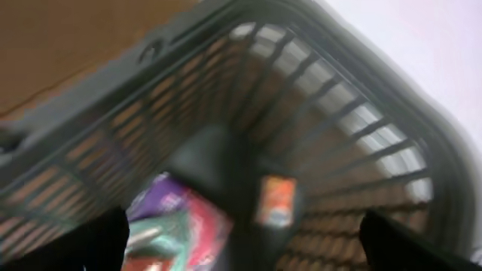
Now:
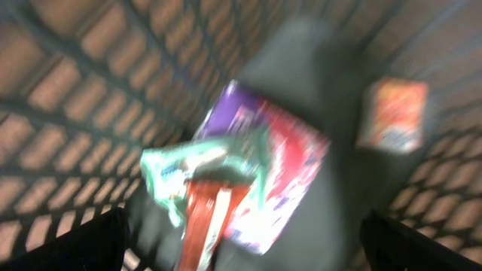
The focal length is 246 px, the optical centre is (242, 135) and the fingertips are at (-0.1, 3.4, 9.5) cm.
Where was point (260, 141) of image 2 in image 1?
[184, 221]
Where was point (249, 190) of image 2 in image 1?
[174, 262]
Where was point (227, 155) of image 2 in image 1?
[160, 234]
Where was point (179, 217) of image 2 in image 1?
out of view
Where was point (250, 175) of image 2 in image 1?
[176, 250]
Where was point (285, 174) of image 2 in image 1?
[200, 247]
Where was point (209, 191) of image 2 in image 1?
[144, 264]
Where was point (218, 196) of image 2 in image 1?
[151, 268]
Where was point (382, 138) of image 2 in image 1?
[268, 217]
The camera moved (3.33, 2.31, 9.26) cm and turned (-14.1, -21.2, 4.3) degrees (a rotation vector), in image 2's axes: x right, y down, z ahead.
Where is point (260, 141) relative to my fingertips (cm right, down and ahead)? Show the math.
Match in image 1: (184, 221)
Lens distortion: small
With the camera's turn undone = (184, 221) rotated by (14.1, 21.2, -4.3) degrees = (281, 156)
Disparity in x = 281 − 260 = 21 px
Pixels from centre = 281 − 242 = 39 px
Depth = (focal length × move right − pixels from centre × move ahead) / disparity = (246 × 3.33 − 39 × 9.26) / 21 = (819.18 − 361.14) / 21 = 458.04 / 21 = 21.8 cm
Right of the camera = (x − centre x) × depth / focal length = (260 − 242) × 21.8 / 246 = 1.6 cm
Down from the camera = (y − centre y) × depth / focal length = (141 − 135) × 21.8 / 246 = 0.5 cm
From the fingertips = (right, down, depth) − fingertips = (1.6, 0.5, 21.8) − (-0.1, 3.4, 9.5) = (1.7, -2.9, 12.3) cm
Between the fingers? no
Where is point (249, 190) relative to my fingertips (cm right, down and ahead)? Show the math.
Match in image 1: (174, 262)
Lens distortion: small
With the camera's turn undone = (174, 262) rotated by (14.1, 21.2, -4.3) degrees = (275, 191)
Disparity in x = 275 − 249 = 26 px
Pixels from centre = 275 − 242 = 33 px
Depth = (focal length × move right − pixels from centre × move ahead) / disparity = (246 × 3.33 − 33 × 9.26) / 26 = (819.18 − 305.58) / 26 = 513.6 / 26 = 19.8 cm
Right of the camera = (x − centre x) × depth / focal length = (249 − 242) × 19.8 / 246 = 0.6 cm
Down from the camera = (y − centre y) × depth / focal length = (190 − 135) × 19.8 / 246 = 4.4 cm
From the fingertips = (right, down, depth) − fingertips = (0.6, 4.4, 19.8) − (-0.1, 3.4, 9.5) = (0.7, 1.0, 10.3) cm
Between the fingers? no
